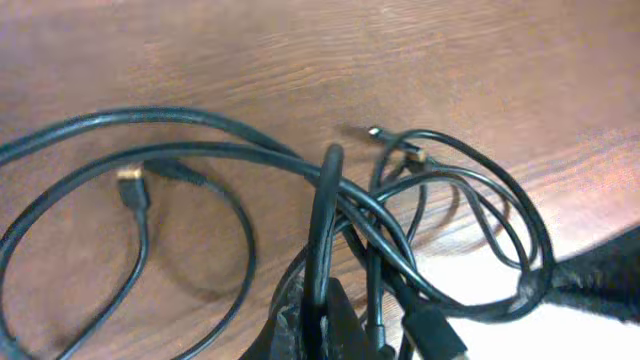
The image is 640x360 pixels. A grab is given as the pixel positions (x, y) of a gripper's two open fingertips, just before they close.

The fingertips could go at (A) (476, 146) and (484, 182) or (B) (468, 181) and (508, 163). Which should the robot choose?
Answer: B

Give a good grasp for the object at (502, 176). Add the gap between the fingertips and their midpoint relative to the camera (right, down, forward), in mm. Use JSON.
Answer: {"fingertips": [[467, 172], [492, 157]], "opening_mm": 35, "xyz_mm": [152, -15, 308]}

